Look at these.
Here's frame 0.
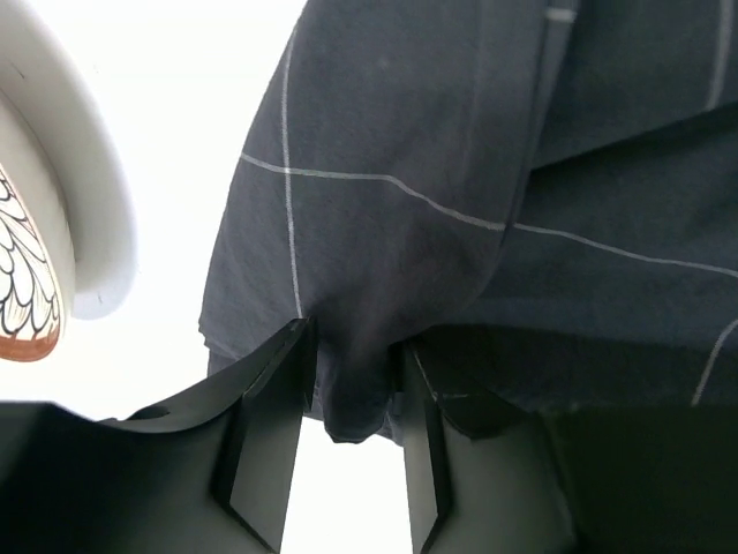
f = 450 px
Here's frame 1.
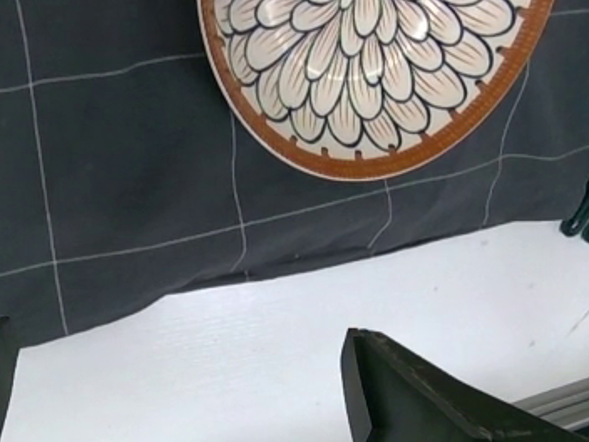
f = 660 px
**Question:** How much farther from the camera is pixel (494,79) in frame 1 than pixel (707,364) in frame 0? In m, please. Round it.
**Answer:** 0.26 metres

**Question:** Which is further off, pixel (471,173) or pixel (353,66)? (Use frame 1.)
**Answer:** pixel (471,173)

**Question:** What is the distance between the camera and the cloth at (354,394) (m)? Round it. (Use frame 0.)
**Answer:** 0.14 metres

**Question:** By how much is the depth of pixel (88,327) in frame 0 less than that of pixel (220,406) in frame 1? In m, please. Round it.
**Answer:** 0.13 metres

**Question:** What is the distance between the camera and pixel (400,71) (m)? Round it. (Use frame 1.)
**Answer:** 0.38 metres

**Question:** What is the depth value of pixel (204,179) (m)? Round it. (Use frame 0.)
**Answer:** 0.18 metres

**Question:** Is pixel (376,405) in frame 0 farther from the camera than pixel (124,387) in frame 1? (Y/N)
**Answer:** N

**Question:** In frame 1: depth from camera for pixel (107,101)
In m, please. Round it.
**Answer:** 0.30 metres

